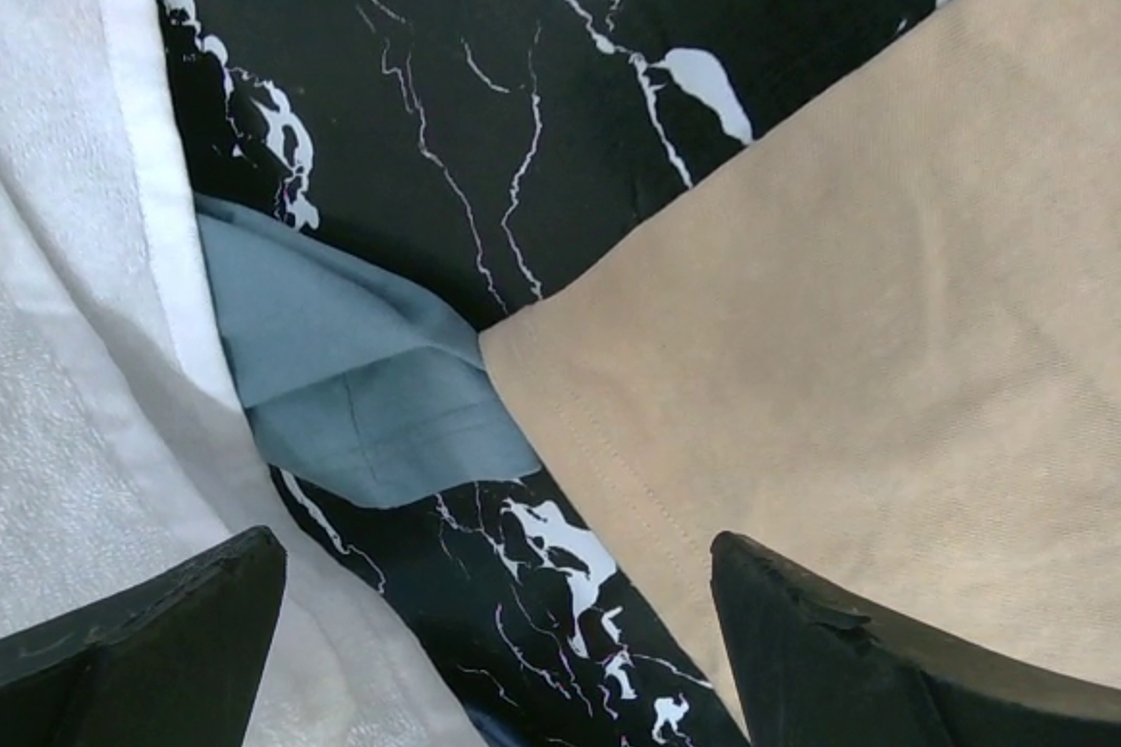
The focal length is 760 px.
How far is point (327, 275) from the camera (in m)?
0.211
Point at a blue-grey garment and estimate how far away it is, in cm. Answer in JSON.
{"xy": [369, 396], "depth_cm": 23.4}
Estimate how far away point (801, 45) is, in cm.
14.8
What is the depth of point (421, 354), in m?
0.217
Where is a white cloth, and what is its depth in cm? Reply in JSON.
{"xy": [72, 452], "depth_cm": 20.1}
